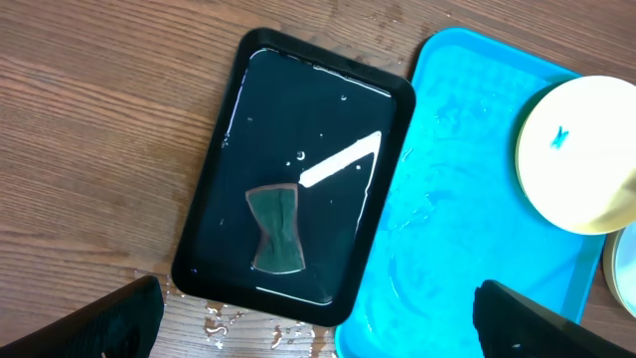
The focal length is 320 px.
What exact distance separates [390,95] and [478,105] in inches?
4.46

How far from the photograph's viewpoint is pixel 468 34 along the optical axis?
0.367 metres

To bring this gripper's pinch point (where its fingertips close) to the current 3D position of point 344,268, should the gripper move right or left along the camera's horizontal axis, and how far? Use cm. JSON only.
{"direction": "right", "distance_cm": 3.0}

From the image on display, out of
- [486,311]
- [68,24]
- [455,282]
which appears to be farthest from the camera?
[455,282]

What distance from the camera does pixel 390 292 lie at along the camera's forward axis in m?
0.379

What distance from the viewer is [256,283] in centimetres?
35.5

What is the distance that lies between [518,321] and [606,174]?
45.5cm

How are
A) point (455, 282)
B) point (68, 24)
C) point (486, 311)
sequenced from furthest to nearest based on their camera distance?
point (455, 282)
point (68, 24)
point (486, 311)

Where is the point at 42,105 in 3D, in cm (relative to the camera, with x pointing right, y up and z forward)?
(-27.7, 7.4, 31.9)

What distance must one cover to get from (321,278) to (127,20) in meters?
0.341

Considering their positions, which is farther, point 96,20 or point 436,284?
point 436,284

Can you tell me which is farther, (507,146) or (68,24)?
(507,146)

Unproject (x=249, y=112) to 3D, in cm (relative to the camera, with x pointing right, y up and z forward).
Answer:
(-7.4, 7.2, 34.4)

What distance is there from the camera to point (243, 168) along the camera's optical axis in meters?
0.347

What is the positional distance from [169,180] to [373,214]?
8.73 inches

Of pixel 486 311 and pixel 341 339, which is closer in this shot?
pixel 486 311

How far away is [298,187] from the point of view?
35.6cm

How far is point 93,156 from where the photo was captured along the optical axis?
12.91 inches

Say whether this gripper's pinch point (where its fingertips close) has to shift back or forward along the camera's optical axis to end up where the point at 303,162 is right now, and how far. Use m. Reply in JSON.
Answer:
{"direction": "forward", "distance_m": 0.260}

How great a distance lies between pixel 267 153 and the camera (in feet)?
1.147

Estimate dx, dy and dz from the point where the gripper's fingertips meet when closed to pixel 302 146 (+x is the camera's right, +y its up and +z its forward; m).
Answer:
(-0.017, 0.070, 0.259)

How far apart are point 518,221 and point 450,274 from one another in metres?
0.109

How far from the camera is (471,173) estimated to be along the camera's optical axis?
0.386 metres

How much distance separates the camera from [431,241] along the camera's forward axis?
0.382 meters

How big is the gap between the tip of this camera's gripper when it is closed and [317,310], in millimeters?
287

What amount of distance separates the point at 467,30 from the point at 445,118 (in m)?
0.102

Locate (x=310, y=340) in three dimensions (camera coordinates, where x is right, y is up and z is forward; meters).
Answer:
(-0.010, -0.184, 0.369)
